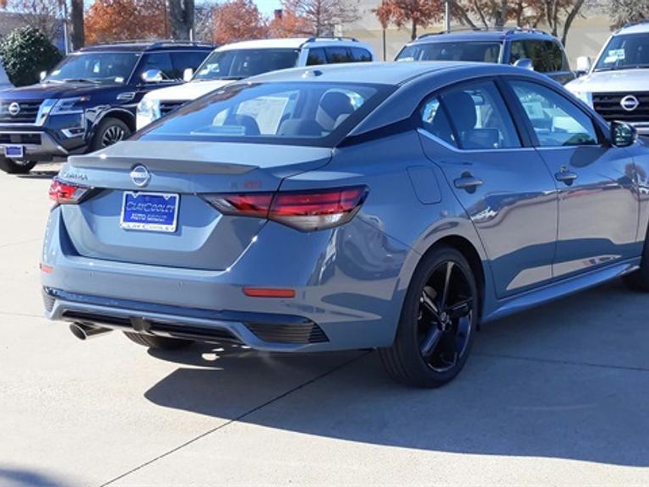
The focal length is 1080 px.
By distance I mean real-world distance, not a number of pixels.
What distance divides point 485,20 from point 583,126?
43433mm

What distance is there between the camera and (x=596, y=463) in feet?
14.9

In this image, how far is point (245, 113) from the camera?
586 cm

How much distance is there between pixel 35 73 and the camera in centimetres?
2916

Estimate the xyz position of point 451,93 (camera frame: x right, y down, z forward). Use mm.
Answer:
(703, -829, 5962)

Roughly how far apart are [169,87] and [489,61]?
459 cm

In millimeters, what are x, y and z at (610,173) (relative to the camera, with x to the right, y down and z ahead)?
(1845, -450, 6923)

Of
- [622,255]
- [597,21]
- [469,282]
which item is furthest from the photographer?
[597,21]

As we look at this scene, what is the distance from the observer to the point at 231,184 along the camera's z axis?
4.92 metres

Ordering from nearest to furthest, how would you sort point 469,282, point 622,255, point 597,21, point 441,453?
1. point 441,453
2. point 469,282
3. point 622,255
4. point 597,21

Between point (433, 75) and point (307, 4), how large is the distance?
53.5 meters

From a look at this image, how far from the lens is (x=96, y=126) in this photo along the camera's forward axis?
15841 millimetres

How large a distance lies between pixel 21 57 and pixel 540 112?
2487 cm

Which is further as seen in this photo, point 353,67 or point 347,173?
point 353,67

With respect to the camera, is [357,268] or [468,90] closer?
[357,268]

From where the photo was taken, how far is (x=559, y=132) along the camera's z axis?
264 inches

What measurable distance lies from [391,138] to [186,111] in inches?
55.7

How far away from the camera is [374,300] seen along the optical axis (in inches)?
200

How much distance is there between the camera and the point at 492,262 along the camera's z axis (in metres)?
5.85

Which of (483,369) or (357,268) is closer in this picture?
(357,268)

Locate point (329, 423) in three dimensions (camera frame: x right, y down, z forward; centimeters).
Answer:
(2, 85, 515)

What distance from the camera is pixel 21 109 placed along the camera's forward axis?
51.8ft

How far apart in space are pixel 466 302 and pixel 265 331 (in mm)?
1284
